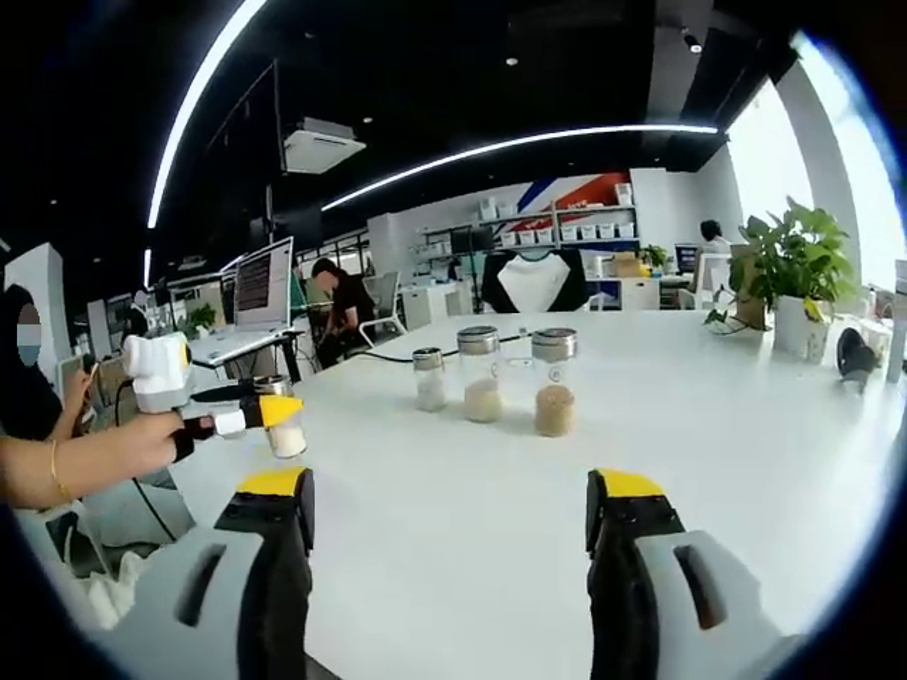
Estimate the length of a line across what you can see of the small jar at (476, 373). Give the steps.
True size ~ 4.5 cm
Edges: (462, 374), (497, 373)
Size in the image = sqrt((497 - 462)**2 + (374 - 373)**2) = 35 px
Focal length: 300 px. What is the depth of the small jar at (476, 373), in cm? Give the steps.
Depth = focal length * true size / size in the image = 300 * 4.5 / 35 = 38.6 cm
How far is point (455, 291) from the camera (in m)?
4.038
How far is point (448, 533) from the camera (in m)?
0.209
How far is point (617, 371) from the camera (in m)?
0.474
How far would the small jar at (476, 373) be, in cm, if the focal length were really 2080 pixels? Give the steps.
Depth = focal length * true size / size in the image = 2080 * 4.5 / 35 = 267.4 cm
